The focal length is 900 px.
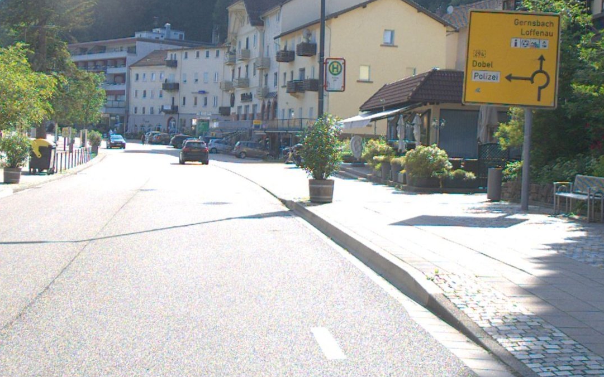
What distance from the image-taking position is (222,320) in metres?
7.73

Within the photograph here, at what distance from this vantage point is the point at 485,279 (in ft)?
30.8

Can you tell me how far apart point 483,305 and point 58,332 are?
373cm

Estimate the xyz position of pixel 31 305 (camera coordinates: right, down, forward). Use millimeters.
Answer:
(-2512, 1041, 8276)

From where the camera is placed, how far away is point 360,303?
8702 millimetres

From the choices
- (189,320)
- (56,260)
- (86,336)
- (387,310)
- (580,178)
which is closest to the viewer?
(86,336)

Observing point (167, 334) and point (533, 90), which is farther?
point (533, 90)

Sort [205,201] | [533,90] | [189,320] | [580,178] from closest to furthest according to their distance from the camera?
[189,320]
[533,90]
[580,178]
[205,201]

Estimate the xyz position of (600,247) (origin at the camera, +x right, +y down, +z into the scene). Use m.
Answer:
(4.05, 0.76, 12.66)

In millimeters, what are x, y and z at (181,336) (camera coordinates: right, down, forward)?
(-955, 1117, 7186)

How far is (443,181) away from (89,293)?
20876 mm

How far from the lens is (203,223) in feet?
54.8

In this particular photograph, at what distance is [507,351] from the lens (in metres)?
6.85

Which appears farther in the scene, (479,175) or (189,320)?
(479,175)

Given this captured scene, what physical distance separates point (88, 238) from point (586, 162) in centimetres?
1250

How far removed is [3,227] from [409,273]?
28.2 feet

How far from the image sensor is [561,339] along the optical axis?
23.6 ft

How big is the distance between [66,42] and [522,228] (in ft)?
207

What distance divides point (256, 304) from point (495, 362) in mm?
2600

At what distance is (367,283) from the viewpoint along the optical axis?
997cm

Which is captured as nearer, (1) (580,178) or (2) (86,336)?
(2) (86,336)

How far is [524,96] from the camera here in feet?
65.7

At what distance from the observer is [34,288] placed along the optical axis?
9.34 m
